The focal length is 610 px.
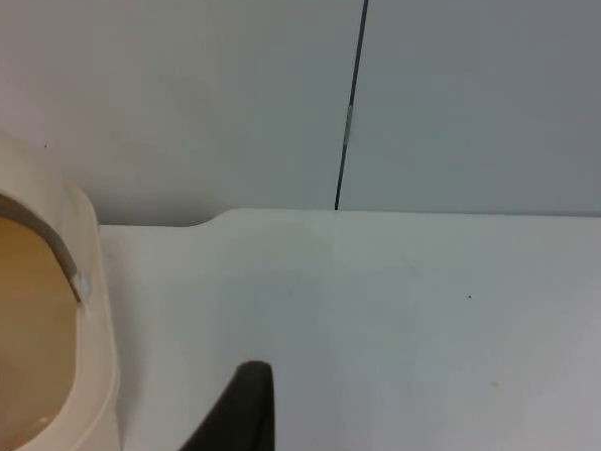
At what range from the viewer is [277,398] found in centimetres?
52.7

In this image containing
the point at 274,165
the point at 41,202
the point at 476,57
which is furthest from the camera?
the point at 274,165

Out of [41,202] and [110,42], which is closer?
[41,202]

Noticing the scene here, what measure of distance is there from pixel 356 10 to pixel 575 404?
38.5cm

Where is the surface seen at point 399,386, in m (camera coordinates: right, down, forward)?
(0.088, 0.143, 0.541)

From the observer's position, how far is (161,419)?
510 mm

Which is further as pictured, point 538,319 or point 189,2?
point 538,319

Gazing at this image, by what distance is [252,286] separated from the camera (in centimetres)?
60.7

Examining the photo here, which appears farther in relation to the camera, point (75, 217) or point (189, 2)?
point (189, 2)

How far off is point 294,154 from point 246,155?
0.05 meters

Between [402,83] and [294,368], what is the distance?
27.4 cm

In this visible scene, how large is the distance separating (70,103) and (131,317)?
204mm

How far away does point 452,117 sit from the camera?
23.20 inches

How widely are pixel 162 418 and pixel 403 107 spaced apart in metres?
0.35

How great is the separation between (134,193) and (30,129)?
119 mm

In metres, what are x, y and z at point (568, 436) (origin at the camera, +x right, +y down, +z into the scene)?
(0.225, 0.178, 0.519)

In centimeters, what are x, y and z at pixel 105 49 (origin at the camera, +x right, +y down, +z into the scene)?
(-16.5, -14.8, 52.6)

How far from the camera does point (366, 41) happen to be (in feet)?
1.72

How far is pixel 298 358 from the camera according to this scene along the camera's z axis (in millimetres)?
554

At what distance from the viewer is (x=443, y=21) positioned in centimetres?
51.2

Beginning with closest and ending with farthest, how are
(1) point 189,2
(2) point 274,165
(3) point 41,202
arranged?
(3) point 41,202, (1) point 189,2, (2) point 274,165

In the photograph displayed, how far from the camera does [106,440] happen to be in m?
0.42

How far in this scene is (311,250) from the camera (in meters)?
0.64
